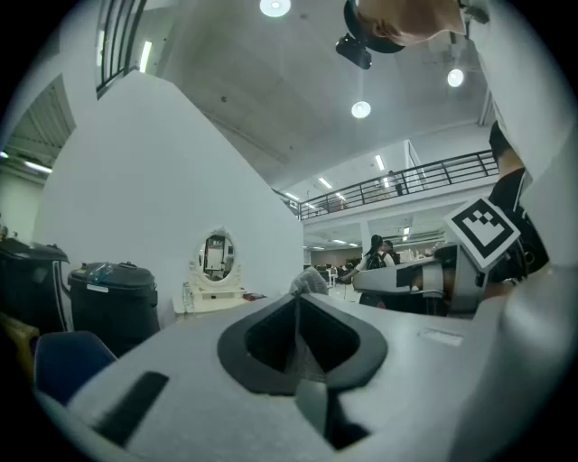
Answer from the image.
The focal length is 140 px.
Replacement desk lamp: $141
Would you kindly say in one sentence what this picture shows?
It shows a fisheye view from a gripper in a large white indoor hall, with an ornate oval mirror, black bins and several people in view.

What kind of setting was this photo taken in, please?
A large indoor hall

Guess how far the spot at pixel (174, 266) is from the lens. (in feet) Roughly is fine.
About 4ft from the camera.

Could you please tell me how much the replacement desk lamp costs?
The replacement desk lamp costs $141.

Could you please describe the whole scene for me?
This is a wide fisheye view inside a large, bright indoor space with white walls, ceiling lights and a railed upper level. A small white vanity with an oval mirror stands near the wall, with dark lidded bins to the left. A few people are on the right, and part of a gripper with a black-and-white square marker is visible.

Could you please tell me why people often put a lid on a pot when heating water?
A lid keeps heat in, so the water boils sooner.

